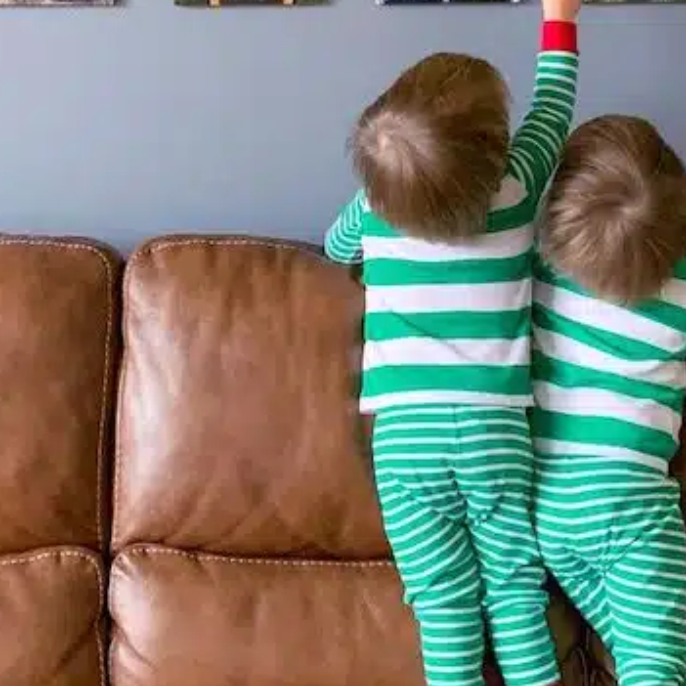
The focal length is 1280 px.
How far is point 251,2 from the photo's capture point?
187 cm

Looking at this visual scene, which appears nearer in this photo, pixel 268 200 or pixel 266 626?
pixel 266 626

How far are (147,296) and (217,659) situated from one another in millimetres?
469

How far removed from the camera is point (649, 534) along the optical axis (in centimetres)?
159

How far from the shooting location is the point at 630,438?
5.25 ft

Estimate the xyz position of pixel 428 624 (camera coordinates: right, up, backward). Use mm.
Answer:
(106, -344, -1604)

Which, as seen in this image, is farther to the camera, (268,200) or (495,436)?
(268,200)

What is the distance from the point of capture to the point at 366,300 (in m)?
1.67

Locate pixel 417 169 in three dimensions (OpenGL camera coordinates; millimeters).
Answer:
(87, 204, -1490)

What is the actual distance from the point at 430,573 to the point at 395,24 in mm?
819

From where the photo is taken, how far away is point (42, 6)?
73.2 inches

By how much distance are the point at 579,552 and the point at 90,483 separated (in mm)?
630

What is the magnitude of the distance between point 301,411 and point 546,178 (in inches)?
17.0

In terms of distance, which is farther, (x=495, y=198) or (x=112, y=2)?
(x=112, y=2)

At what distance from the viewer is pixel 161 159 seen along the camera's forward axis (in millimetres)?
1939

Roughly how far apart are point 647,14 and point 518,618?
0.92 m

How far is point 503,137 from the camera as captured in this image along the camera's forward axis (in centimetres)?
155

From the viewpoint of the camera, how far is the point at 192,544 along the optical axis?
1682mm

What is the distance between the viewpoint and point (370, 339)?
1635 mm

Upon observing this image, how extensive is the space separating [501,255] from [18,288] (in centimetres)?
62

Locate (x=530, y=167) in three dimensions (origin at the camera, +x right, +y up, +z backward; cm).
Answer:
(24, 22, -161)
